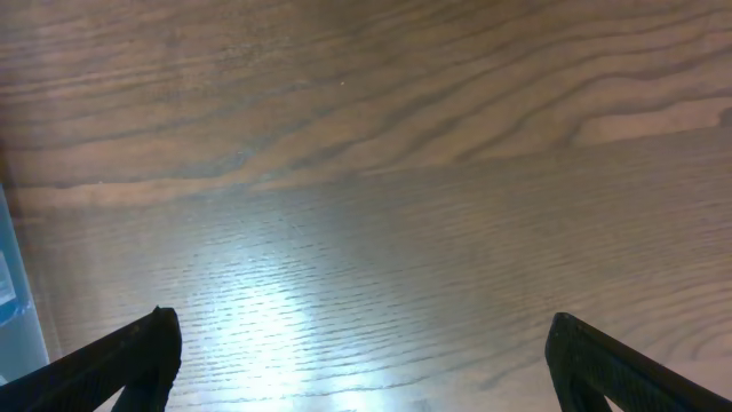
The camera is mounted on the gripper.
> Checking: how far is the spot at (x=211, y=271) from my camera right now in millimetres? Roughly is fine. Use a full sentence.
The camera sees the spot at (x=211, y=271) at a depth of 260 millimetres.
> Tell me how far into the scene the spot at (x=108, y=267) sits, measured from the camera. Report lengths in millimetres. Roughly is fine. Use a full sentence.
The camera is separated from the spot at (x=108, y=267) by 258 millimetres.
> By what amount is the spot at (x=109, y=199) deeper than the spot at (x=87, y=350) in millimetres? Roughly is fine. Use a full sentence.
The depth offset of the spot at (x=109, y=199) relative to the spot at (x=87, y=350) is 180 millimetres.
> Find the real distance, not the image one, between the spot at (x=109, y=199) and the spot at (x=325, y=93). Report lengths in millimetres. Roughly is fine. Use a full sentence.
Taking depth into account, the spot at (x=109, y=199) and the spot at (x=325, y=93) are 162 millimetres apart.
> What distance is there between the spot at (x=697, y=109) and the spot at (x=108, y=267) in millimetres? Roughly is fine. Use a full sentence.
The spot at (x=697, y=109) and the spot at (x=108, y=267) are 417 millimetres apart.
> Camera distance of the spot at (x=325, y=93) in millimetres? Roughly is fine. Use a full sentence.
The estimated depth of the spot at (x=325, y=93) from the camera is 238 millimetres.
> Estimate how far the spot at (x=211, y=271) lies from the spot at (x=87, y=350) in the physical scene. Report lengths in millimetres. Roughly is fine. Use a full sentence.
The spot at (x=211, y=271) lies at a distance from the spot at (x=87, y=350) of about 200 millimetres.
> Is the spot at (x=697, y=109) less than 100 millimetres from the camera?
No.
